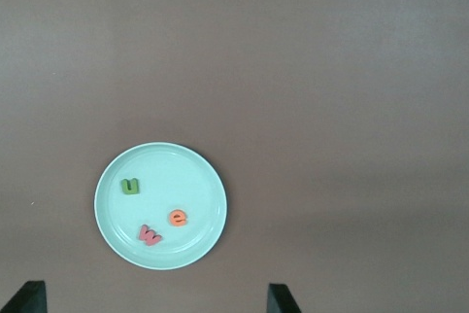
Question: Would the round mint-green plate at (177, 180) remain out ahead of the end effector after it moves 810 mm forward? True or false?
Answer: False.

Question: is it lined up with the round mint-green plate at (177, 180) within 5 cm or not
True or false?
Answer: True.

